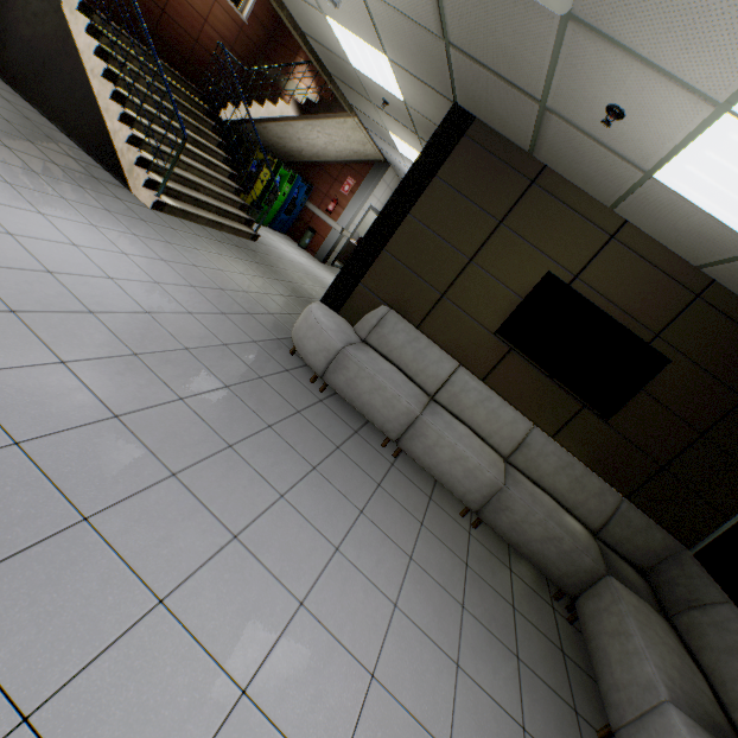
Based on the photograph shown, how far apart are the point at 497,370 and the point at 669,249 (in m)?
2.04

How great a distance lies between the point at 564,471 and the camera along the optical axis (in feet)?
13.6

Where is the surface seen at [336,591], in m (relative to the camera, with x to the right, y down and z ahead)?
(-0.19, 1.30, 2.22)

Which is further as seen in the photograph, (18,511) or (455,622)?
(455,622)

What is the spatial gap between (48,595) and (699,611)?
462 cm

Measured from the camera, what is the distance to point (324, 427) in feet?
12.0

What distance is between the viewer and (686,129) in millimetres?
2293

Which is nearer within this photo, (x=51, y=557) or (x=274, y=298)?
(x=51, y=557)

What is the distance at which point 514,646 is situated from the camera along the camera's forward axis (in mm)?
2817

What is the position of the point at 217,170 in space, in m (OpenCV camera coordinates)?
(-3.02, -3.97, 7.56)

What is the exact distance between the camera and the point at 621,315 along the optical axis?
3989 millimetres

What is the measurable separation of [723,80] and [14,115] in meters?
7.66

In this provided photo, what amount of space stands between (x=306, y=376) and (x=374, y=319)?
106 cm

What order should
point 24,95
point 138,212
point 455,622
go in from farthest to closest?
point 24,95 → point 138,212 → point 455,622

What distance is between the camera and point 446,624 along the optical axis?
8.40 feet

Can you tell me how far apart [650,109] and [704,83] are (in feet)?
1.38

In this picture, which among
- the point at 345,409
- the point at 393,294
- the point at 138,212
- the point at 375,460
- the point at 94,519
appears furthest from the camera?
the point at 138,212

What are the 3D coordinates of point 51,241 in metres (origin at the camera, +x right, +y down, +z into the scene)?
(-2.75, -1.11, 3.29)

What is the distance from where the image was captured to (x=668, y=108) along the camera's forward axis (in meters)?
2.24

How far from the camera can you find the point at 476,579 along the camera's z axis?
3195 millimetres

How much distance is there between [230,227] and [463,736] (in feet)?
24.9

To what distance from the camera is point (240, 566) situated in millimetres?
1971

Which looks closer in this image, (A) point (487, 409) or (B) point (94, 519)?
(B) point (94, 519)
